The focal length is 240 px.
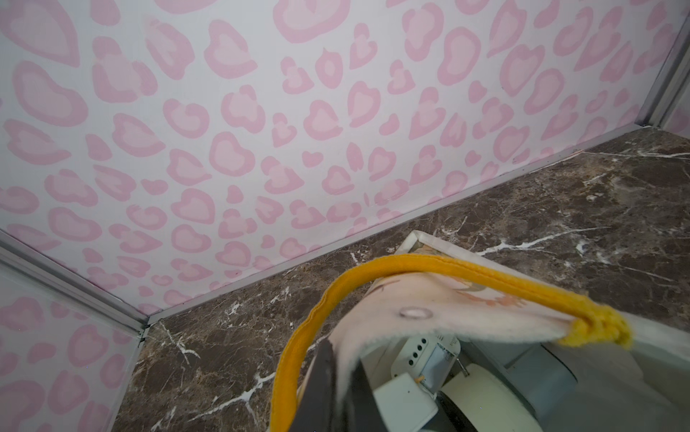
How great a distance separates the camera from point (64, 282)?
1.490 feet

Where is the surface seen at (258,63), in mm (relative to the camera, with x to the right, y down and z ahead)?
(-109, -198, 336)

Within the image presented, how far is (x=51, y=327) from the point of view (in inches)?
17.32

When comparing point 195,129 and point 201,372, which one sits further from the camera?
point 201,372

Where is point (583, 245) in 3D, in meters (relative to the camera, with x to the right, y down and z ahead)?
(0.375, 0.042, 0.366)

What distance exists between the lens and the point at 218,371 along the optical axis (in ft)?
1.371

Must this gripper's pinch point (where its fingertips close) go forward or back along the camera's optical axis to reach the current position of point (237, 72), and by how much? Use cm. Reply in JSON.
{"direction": "forward", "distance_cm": 24.2}

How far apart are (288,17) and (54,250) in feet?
1.837

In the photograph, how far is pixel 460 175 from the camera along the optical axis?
20.24 inches

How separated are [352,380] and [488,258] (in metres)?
0.413

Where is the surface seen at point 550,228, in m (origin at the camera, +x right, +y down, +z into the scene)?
(0.353, 0.020, 0.399)

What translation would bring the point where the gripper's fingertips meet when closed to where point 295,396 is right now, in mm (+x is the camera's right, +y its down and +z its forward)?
(-18, 22, 7)

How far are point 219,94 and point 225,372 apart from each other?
1.378 feet

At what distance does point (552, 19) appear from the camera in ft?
1.214

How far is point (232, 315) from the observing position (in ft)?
1.598

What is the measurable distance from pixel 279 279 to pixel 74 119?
0.392 m

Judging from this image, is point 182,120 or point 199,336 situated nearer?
point 182,120

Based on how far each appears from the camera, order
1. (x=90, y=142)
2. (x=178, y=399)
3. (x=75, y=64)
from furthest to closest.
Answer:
(x=178, y=399), (x=90, y=142), (x=75, y=64)

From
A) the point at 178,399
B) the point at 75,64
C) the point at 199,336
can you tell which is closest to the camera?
the point at 75,64

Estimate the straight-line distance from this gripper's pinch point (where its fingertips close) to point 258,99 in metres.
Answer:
0.360

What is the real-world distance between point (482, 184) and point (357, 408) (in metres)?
0.549

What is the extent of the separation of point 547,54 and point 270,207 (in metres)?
0.538

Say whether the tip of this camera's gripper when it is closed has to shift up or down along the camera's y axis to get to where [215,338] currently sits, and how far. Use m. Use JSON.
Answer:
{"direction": "down", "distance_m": 0.171}

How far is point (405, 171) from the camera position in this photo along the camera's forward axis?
1.579 ft

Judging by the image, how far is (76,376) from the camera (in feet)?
1.480

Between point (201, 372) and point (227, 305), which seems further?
point (227, 305)

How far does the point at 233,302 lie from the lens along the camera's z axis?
1.672 feet
